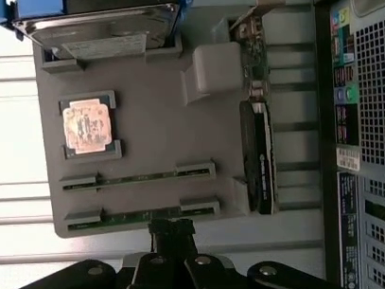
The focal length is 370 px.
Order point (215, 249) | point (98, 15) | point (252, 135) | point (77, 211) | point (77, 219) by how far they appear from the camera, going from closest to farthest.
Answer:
point (98, 15), point (252, 135), point (77, 219), point (77, 211), point (215, 249)

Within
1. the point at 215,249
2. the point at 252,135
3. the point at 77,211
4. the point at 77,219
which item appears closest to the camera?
the point at 252,135

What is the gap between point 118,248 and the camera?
0.371 meters

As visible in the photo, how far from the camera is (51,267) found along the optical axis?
14.38 inches

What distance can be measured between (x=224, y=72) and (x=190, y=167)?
0.136 m

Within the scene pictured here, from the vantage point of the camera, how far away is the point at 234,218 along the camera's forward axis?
1.256 ft

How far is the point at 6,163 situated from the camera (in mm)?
353

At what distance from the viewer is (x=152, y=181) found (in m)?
0.363

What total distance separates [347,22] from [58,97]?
0.268 metres

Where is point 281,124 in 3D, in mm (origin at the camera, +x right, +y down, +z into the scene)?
(88, -20, 386)

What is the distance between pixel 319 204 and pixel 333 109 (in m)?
0.096

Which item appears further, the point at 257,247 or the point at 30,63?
the point at 257,247

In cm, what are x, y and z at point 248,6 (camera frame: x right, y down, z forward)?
(5.5, -13.7, 36.8)

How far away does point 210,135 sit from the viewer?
0.367 meters

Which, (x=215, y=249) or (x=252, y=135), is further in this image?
(x=215, y=249)

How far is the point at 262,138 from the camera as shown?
0.299m

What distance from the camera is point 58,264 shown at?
14.41 inches

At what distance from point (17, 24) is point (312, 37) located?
0.942 feet

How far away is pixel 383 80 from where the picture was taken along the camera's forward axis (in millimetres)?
300

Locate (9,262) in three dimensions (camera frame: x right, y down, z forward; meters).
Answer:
(-0.183, 0.119, 0.362)

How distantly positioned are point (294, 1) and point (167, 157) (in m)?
0.201

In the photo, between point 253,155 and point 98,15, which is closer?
point 98,15

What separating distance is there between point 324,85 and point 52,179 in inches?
10.91
